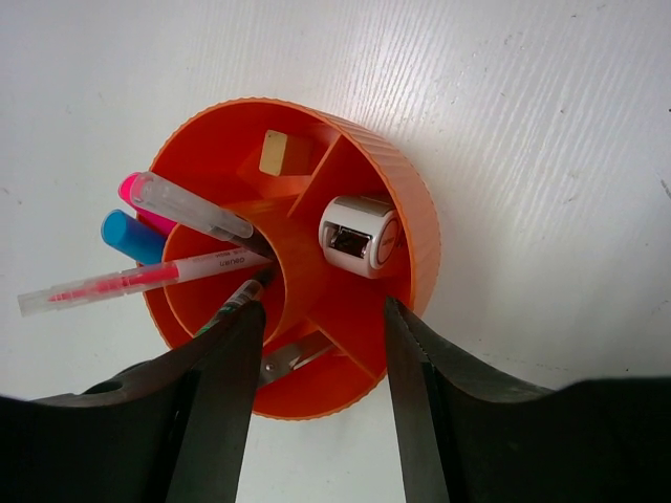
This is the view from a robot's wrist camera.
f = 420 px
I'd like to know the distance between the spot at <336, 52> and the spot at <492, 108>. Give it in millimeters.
I'd say 98 mm.
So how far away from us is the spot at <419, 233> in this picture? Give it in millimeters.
The depth is 167 mm.
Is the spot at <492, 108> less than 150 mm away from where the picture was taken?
no
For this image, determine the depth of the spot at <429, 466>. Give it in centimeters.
Somewhere near 7.4 cm.
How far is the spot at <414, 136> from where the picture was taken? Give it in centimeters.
About 24.0 cm.
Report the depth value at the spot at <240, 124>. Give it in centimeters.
19.4 cm.
